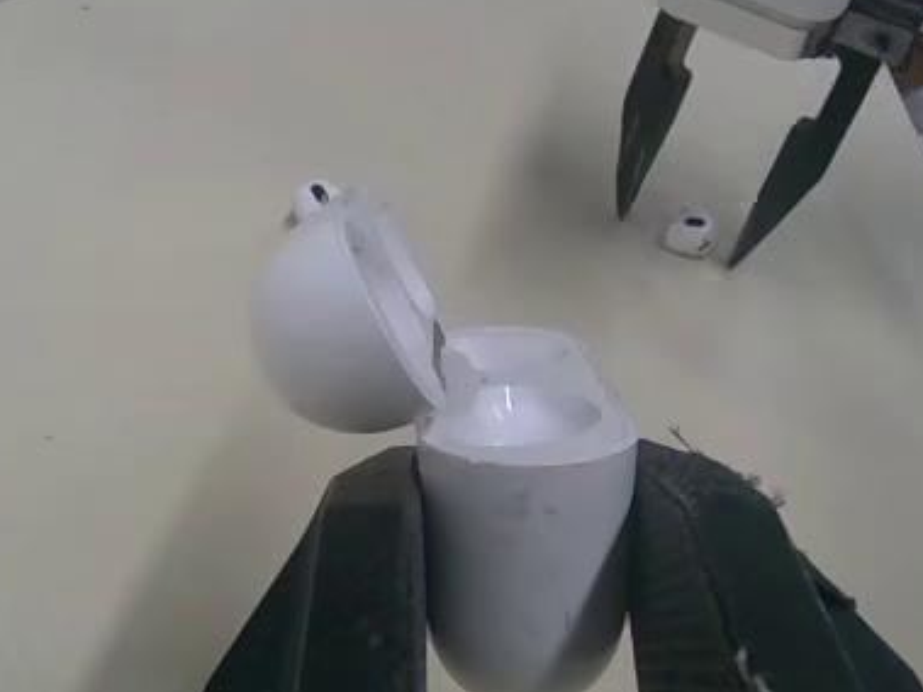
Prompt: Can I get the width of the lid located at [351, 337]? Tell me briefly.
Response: I'd say 1.7 cm.

